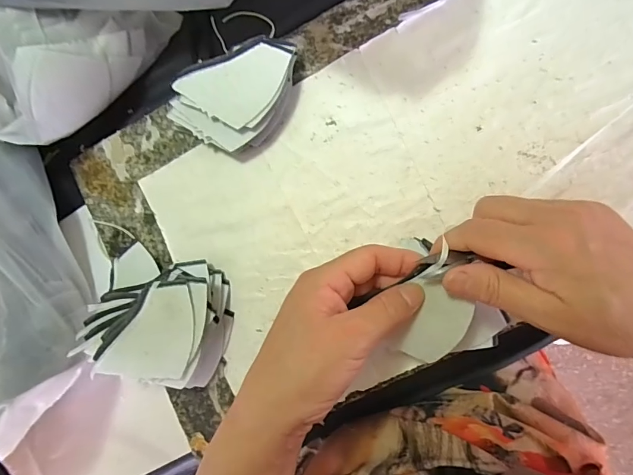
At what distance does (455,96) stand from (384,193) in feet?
0.311

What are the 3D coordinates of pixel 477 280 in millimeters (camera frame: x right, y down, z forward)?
(94, 25, 223)

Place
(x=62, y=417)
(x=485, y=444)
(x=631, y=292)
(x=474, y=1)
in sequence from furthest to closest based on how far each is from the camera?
1. (x=62, y=417)
2. (x=485, y=444)
3. (x=474, y=1)
4. (x=631, y=292)

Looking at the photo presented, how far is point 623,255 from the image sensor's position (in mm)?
197

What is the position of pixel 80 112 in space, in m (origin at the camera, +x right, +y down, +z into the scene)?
(-0.197, -0.105, 0.346)

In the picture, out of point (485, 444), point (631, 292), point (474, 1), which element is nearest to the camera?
point (631, 292)

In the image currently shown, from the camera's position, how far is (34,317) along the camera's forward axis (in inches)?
12.64

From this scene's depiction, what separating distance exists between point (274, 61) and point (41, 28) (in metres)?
0.178

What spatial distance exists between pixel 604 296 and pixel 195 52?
1.241 feet

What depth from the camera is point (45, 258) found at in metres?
0.357

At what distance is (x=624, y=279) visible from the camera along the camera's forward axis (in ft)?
0.620

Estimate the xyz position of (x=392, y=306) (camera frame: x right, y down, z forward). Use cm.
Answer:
(4.7, 4.2, 23.7)

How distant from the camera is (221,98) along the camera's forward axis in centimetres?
31.6

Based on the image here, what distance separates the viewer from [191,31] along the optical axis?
0.382 m

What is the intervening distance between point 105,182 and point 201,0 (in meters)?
0.181

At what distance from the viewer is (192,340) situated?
1.005 ft

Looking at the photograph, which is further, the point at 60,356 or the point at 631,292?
the point at 60,356

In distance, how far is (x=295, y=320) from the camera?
0.225m

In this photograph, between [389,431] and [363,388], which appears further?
[389,431]

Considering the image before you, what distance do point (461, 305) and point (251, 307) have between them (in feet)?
0.575

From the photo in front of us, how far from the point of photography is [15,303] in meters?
0.318

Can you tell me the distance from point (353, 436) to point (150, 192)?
0.968ft

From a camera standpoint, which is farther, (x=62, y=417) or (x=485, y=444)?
(x=62, y=417)
